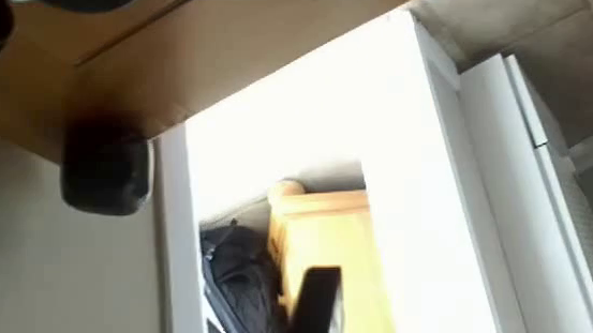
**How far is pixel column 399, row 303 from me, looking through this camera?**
approx. 1.55m

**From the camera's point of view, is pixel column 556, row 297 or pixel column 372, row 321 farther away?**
pixel column 372, row 321

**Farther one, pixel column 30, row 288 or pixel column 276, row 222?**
pixel column 276, row 222

